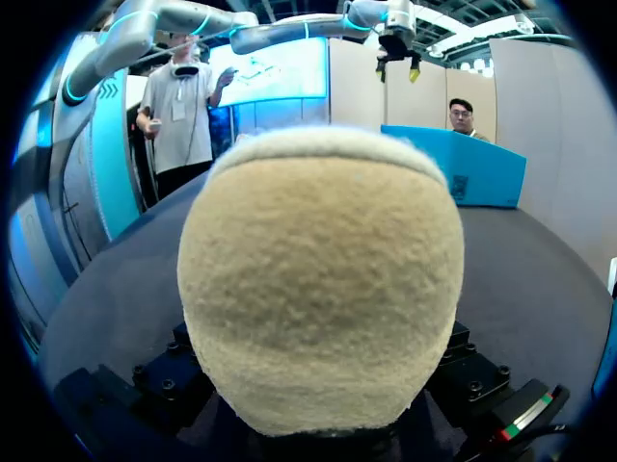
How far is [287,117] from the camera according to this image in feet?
5.42

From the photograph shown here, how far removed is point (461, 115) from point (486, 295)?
4.984 ft

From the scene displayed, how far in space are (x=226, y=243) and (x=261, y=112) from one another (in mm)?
2061

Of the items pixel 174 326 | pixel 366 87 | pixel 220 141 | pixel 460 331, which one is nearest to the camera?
pixel 460 331

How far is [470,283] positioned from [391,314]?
17.9 centimetres

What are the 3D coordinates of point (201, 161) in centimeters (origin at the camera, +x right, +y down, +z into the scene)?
(-68.4, -43.2, 95.5)

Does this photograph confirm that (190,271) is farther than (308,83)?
No

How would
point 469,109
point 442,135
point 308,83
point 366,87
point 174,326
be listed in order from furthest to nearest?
point 366,87, point 308,83, point 469,109, point 442,135, point 174,326

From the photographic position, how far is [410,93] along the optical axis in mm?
1693

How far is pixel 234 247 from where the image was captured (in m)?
0.04

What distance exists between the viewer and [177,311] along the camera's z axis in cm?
13.3

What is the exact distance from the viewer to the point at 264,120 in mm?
1679

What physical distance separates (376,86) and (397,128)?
1780 millimetres

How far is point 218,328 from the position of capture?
4.1 centimetres

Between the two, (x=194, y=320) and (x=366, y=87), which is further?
(x=366, y=87)

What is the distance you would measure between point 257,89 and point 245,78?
0.543 ft

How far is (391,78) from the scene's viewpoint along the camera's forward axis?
1.60 m

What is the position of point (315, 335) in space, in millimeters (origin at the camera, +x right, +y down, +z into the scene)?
(-1, 21, 39)

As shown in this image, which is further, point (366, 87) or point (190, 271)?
point (366, 87)

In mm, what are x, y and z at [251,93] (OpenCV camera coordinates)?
(-615, -1243, 1364)

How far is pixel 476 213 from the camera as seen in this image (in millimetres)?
305

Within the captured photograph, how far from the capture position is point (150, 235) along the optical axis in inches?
9.78
